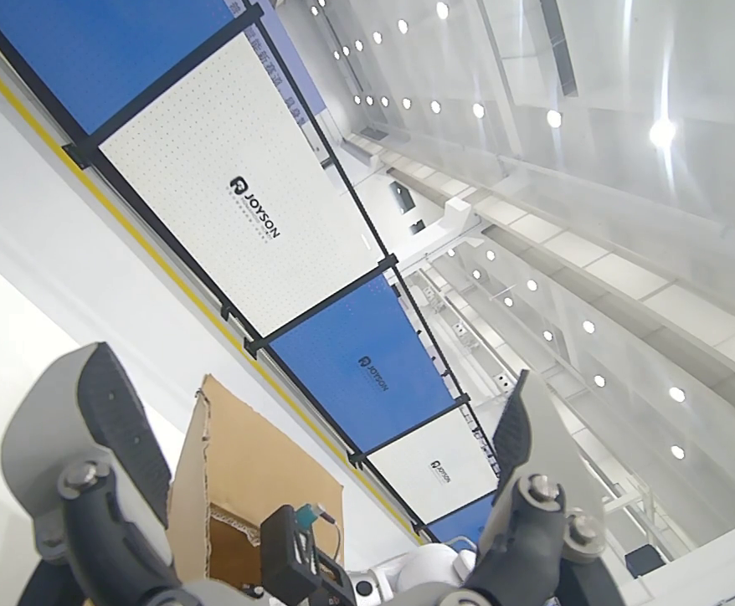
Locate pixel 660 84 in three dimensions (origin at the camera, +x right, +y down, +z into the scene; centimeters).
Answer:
(309.5, -231.8, 462.0)

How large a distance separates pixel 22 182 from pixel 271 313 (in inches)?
59.46

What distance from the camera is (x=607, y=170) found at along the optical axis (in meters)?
5.854

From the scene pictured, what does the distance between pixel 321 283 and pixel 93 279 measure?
1372 millimetres

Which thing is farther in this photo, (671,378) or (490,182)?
(490,182)

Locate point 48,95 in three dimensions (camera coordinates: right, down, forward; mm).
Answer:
(-1583, -1047, 1883)

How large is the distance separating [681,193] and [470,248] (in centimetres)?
345.9

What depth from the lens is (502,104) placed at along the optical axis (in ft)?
21.952

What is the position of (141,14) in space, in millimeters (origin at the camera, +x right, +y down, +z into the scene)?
(-1049, -1347, 1846)

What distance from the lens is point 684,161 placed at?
483.6 centimetres

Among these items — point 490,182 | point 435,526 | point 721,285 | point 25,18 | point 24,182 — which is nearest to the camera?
point 24,182

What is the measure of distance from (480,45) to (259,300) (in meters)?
5.832

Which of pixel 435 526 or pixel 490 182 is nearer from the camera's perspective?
pixel 435 526

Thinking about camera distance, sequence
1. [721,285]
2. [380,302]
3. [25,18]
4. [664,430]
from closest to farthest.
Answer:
1. [25,18]
2. [380,302]
3. [721,285]
4. [664,430]

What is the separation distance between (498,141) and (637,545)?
692.3 centimetres

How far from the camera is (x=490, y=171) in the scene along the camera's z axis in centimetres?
771.9

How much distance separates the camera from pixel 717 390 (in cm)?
530.4

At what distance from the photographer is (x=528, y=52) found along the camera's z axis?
5865 millimetres

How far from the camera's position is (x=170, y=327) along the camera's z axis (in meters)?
1.914

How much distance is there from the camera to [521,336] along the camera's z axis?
25.476 ft

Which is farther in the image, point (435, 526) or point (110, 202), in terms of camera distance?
point (435, 526)

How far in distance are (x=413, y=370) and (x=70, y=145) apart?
2.592m

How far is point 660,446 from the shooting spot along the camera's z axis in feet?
21.658
